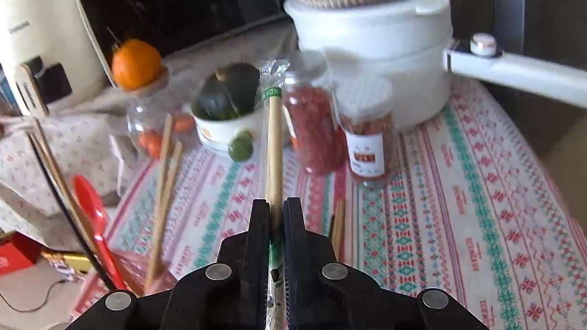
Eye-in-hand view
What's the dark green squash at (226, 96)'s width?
84 mm.
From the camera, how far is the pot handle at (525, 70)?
295 mm.
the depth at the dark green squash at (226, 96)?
442 mm.
